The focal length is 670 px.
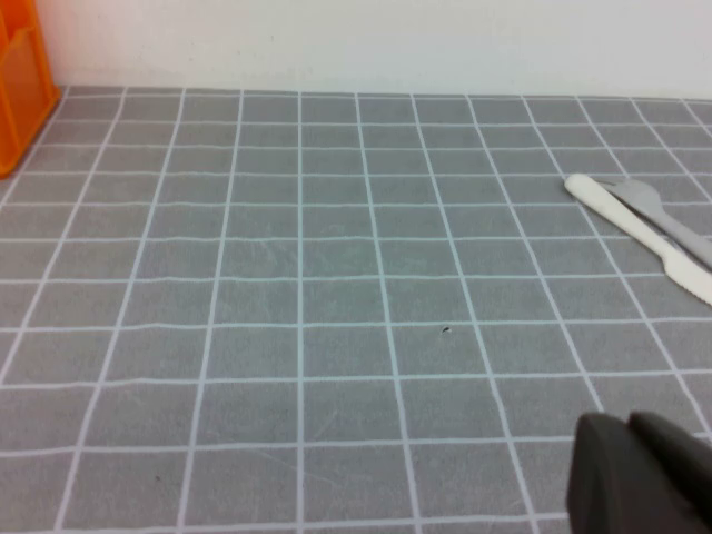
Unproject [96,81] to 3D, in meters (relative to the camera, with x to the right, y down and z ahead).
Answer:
(-0.240, -0.186, 0.633)

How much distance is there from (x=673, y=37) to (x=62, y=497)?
635 mm

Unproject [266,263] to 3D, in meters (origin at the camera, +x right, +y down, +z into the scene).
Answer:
(-0.059, -0.012, 0.452)

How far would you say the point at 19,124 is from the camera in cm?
53.2

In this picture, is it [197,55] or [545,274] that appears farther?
[197,55]

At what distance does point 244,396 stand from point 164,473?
0.058 metres

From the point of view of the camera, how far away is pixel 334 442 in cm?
34.9

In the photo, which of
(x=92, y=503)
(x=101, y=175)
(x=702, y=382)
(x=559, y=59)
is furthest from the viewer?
(x=559, y=59)

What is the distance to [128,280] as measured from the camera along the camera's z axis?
0.431 meters

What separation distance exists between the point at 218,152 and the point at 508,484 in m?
0.353

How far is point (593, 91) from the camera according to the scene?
0.672 meters

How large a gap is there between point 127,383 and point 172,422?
0.124 feet

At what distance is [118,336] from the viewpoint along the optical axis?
1.292 feet

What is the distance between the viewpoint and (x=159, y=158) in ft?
1.777

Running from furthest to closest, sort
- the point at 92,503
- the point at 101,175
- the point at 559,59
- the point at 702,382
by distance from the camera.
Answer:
the point at 559,59, the point at 101,175, the point at 702,382, the point at 92,503

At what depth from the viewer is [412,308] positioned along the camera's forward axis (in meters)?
0.428

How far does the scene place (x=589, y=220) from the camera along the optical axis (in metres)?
0.513

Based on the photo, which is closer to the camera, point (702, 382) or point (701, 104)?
point (702, 382)

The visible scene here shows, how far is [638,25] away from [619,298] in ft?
1.046

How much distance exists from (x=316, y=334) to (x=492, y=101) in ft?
1.166

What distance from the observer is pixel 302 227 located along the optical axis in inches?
19.08

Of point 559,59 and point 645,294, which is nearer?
point 645,294

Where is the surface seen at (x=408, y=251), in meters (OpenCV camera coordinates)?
(0.038, -0.021, 0.471)
